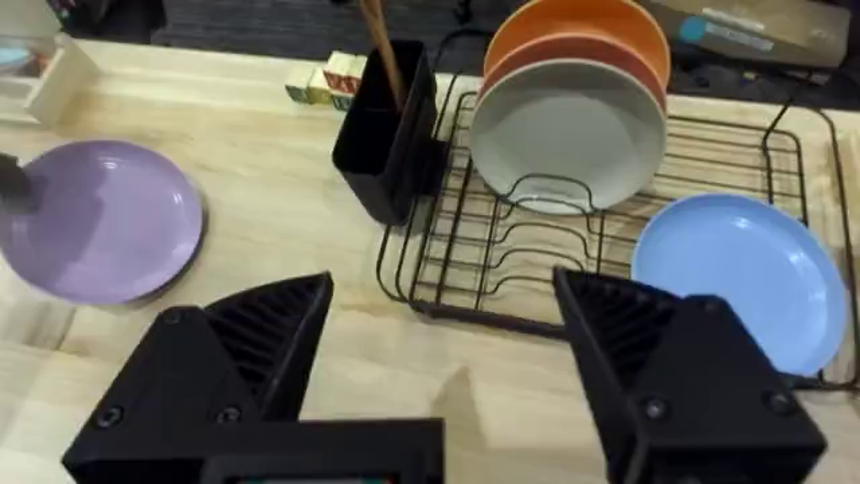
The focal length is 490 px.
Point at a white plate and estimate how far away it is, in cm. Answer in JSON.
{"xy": [565, 135], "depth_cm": 46.5}
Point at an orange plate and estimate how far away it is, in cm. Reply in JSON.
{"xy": [578, 39], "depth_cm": 39.9}
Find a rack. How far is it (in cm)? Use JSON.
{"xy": [565, 256], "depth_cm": 50.1}
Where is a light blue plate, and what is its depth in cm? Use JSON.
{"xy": [733, 274], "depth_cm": 45.5}
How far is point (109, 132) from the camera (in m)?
0.619
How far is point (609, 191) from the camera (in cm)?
48.8
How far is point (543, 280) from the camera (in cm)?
49.3
